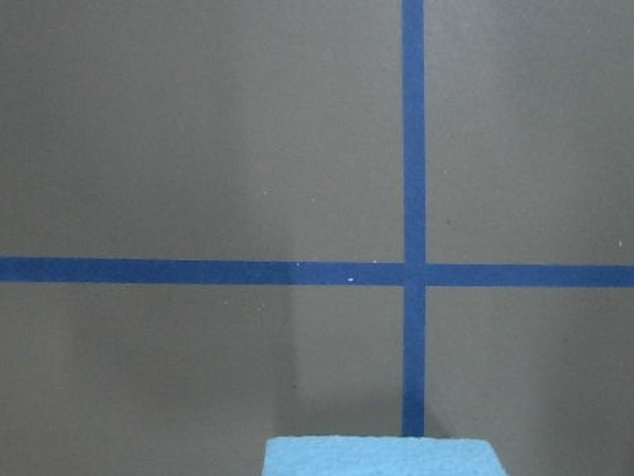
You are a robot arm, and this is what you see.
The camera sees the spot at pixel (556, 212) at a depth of 11.2in.
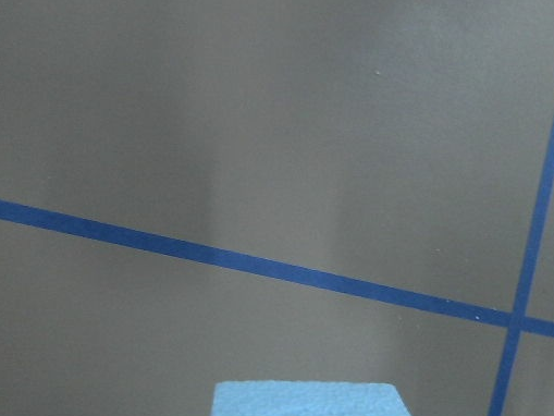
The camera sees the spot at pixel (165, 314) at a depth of 11.3in.
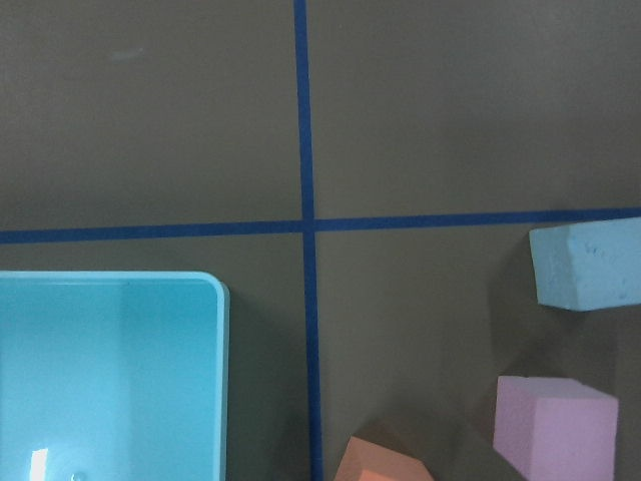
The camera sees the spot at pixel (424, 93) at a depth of 15.4in.
